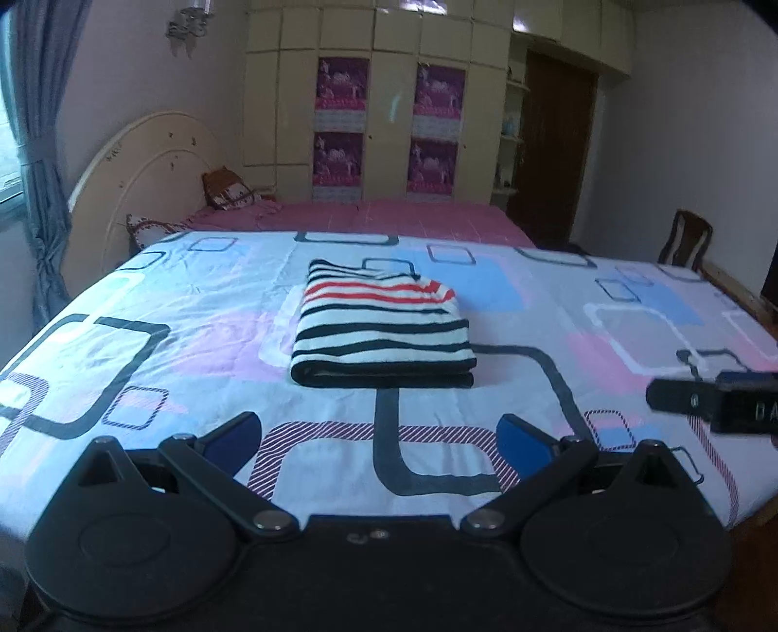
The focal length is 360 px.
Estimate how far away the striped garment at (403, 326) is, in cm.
45.9
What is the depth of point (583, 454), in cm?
8.0
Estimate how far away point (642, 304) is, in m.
0.691
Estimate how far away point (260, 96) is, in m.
2.204
